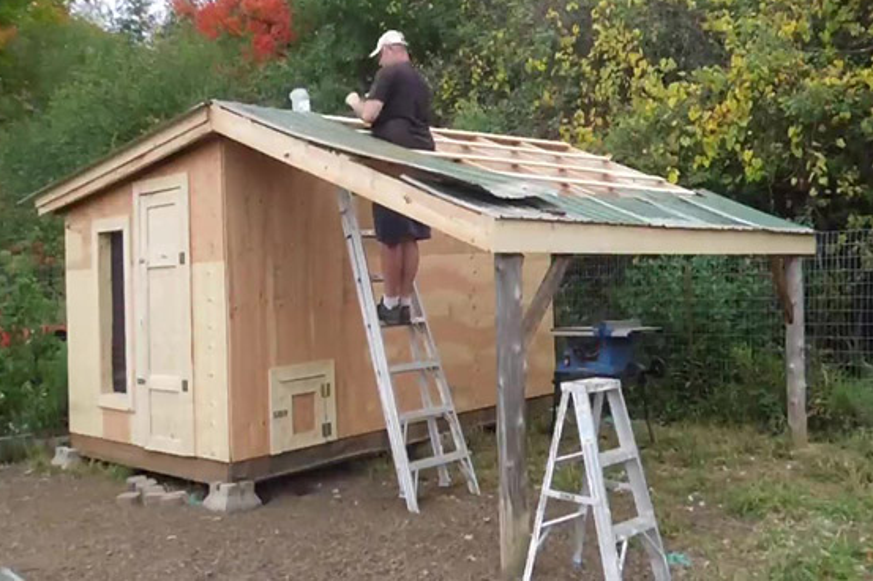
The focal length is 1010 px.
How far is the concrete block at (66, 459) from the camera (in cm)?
812.5
